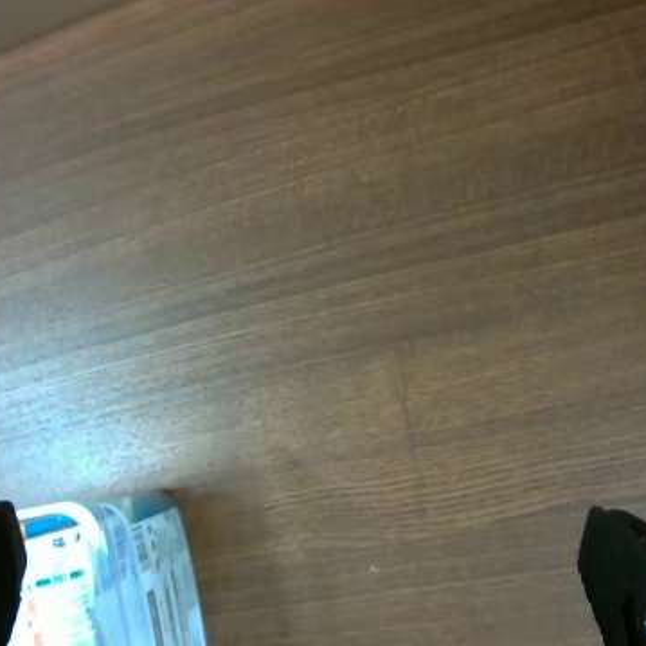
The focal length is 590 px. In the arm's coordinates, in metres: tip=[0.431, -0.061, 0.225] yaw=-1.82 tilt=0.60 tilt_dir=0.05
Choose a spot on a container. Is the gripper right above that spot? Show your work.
Container: at (108, 580)
Going straight down, the gripper lands at: (402, 444)
Gap right in the image: about -0.132 m
Gap up in the image: about -0.061 m
Image right, in the arm's axes = (cos(yaw), sin(yaw)) = (cos(-1.82), sin(-1.82)) = (-0.247, -0.969)
Image up, in the arm's axes = (-sin(yaw), cos(yaw)) = (0.969, -0.247)
Move = gap right * image right + gap up * image up = -0.132 * (-0.247, -0.969) + (-0.061) * (0.969, -0.247) = (-0.027, 0.143) m
Goal = tip + move = (0.431, -0.061) + (-0.027, 0.143) = (0.404, 0.082) m
Distance to move = sqrt((-0.027)^2 + 0.143^2) = 0.146 m
Lined up (within 0.02 m)? 0.146 >= 0.02, so no
